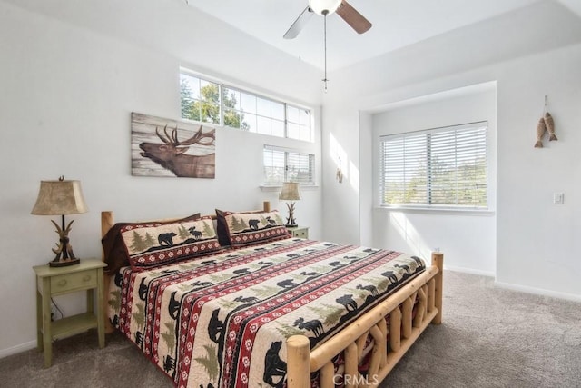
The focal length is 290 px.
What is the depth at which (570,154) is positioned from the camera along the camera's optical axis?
308 centimetres

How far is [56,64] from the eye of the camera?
2.43 metres

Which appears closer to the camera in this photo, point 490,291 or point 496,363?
point 496,363

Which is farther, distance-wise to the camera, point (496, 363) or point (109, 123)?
point (109, 123)

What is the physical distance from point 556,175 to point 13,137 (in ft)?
16.6

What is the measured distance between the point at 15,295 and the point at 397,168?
4.79 meters

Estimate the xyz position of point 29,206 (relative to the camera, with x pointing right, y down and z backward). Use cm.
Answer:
(-205, 10, -230)

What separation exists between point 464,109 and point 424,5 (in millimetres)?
1842

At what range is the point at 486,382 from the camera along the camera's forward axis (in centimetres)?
184

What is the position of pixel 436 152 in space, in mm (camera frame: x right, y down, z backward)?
(2195, -629, -4418)

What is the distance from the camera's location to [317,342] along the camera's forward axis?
1.36 meters

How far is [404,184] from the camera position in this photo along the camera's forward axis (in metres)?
4.75

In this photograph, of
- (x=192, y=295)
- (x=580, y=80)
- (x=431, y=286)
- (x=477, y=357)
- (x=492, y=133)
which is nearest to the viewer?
(x=192, y=295)

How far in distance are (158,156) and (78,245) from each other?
42.3 inches

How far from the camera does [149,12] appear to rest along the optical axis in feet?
8.71

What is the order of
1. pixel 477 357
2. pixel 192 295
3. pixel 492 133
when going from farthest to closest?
pixel 492 133, pixel 477 357, pixel 192 295

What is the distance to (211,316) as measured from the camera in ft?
5.09

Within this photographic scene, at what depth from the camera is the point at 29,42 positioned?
230cm

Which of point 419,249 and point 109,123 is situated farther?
point 419,249

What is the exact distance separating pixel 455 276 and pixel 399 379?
262cm

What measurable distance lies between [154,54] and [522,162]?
419 centimetres

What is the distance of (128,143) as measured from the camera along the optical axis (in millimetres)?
2836

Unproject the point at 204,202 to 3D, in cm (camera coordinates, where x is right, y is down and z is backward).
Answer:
(-101, 10, -345)
